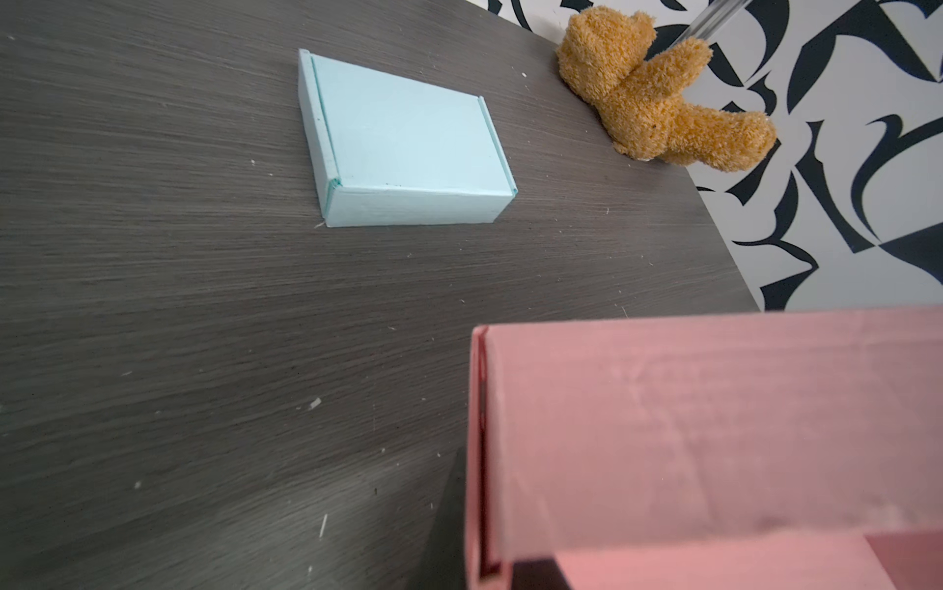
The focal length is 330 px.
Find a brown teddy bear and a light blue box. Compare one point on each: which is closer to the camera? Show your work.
Brown teddy bear: at (633, 89), depth ≈ 44.9 cm
Light blue box: at (407, 154), depth ≈ 23.9 cm
Compare the depths: 23.9 < 44.9
Closer to the camera: light blue box
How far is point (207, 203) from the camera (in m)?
0.198
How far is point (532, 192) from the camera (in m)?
0.366
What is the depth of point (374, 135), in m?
0.228
